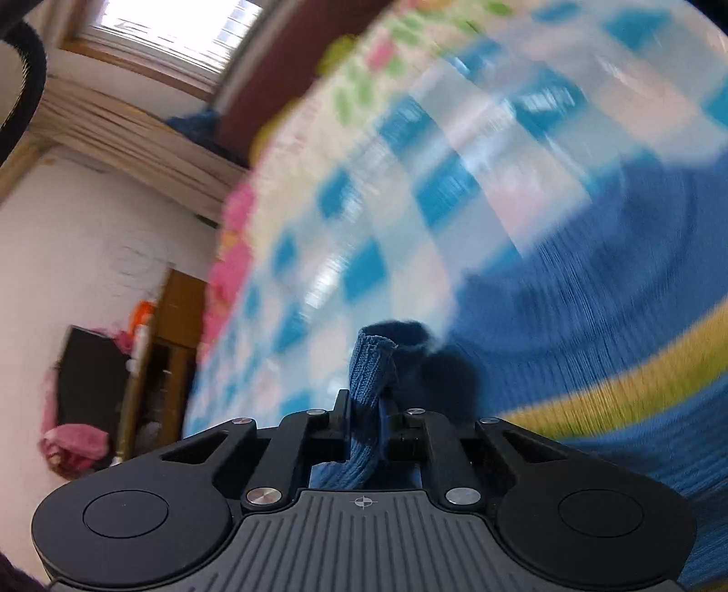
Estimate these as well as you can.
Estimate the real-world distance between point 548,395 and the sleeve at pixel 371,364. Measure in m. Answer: 0.083 m
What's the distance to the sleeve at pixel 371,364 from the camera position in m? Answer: 0.134 m
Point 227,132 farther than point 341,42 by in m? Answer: 0.603 m
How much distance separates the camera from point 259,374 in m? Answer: 0.398 m
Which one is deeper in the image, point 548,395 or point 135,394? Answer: point 135,394
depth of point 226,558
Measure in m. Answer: 0.040 m
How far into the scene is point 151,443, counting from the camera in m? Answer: 0.984 m
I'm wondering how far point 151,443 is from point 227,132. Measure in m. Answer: 1.816 m
